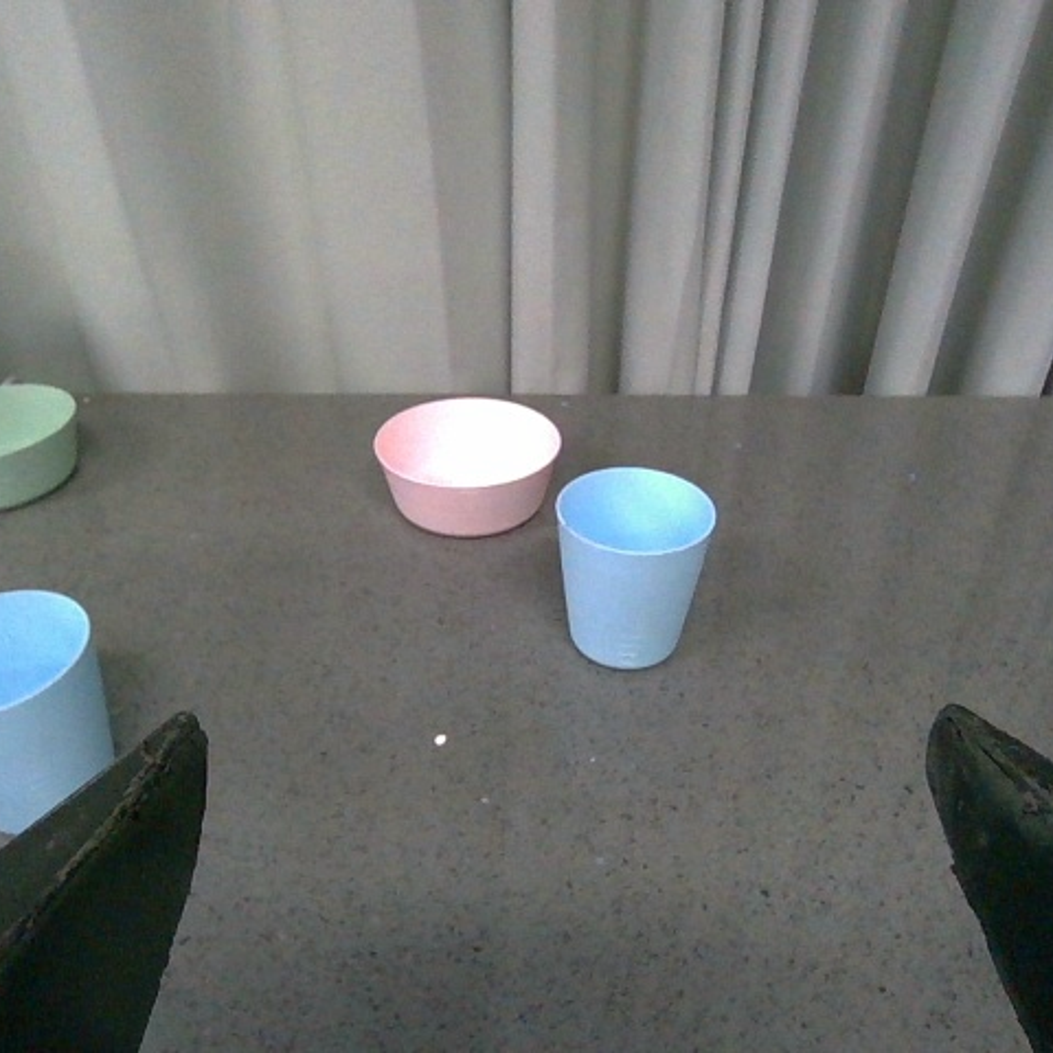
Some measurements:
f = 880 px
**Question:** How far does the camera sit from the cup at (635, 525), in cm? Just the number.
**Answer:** 46.2

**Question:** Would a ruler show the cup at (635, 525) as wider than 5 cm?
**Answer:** yep

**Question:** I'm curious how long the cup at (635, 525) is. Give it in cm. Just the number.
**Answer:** 10.3

